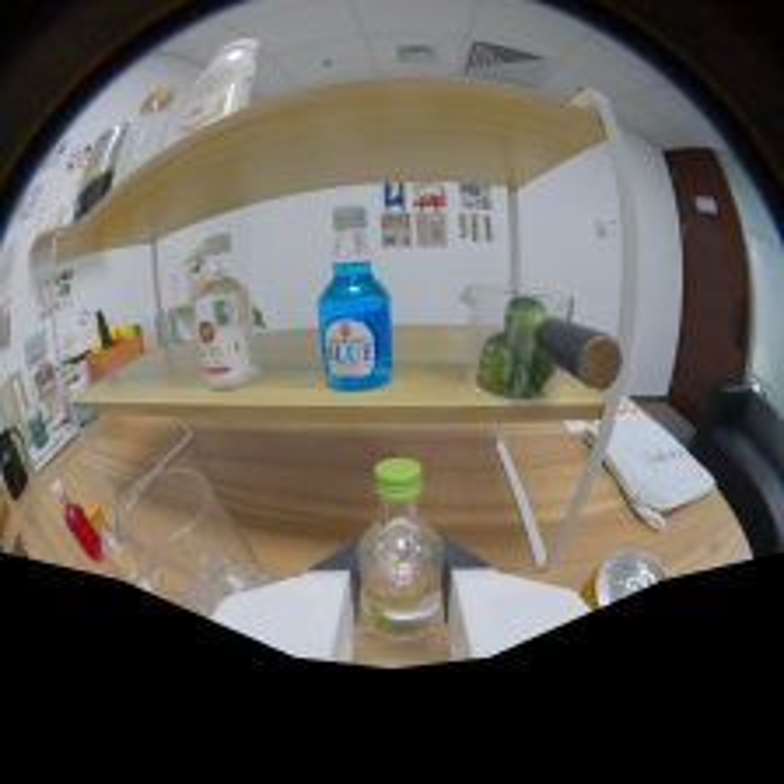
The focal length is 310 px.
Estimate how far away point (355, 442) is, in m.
0.409
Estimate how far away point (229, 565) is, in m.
0.114
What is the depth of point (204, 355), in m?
0.164
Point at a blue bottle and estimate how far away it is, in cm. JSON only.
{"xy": [355, 313], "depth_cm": 14.6}
